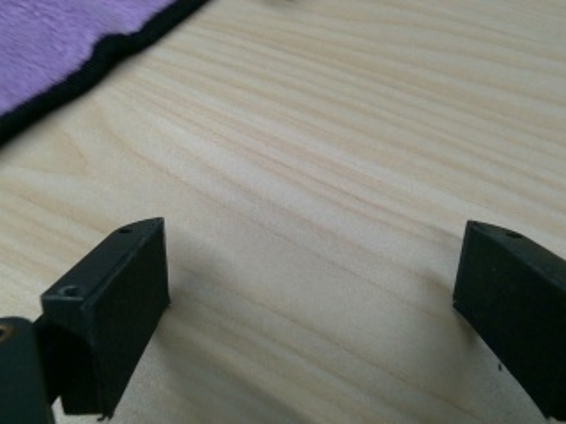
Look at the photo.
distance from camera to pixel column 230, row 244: 11.0 cm
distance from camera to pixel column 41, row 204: 11.5 cm
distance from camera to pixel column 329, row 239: 11.2 cm
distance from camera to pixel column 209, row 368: 9.4 cm
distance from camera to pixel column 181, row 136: 12.9 cm
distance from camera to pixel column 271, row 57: 15.0 cm
